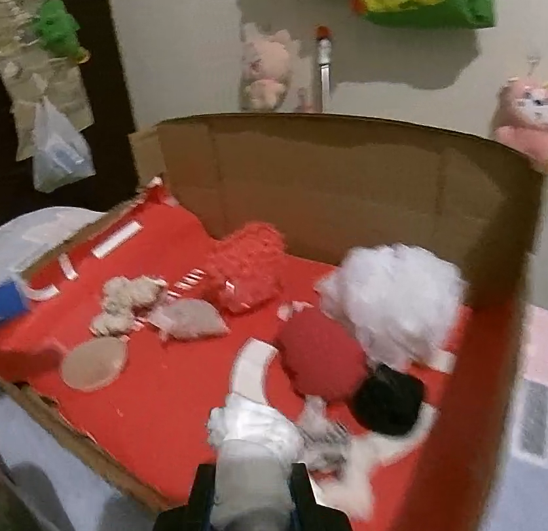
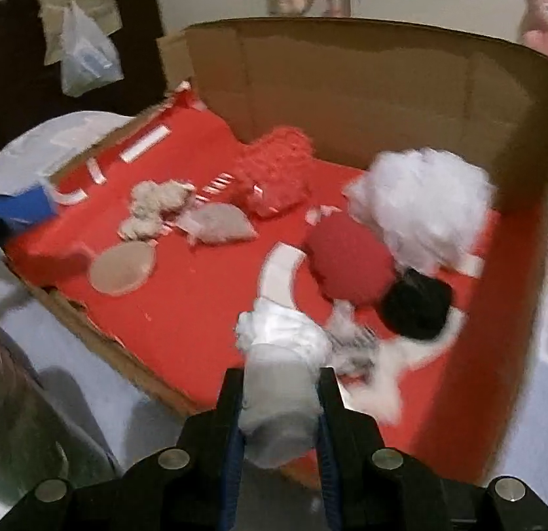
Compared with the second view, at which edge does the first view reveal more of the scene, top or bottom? Top.
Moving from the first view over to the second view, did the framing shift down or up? Down.
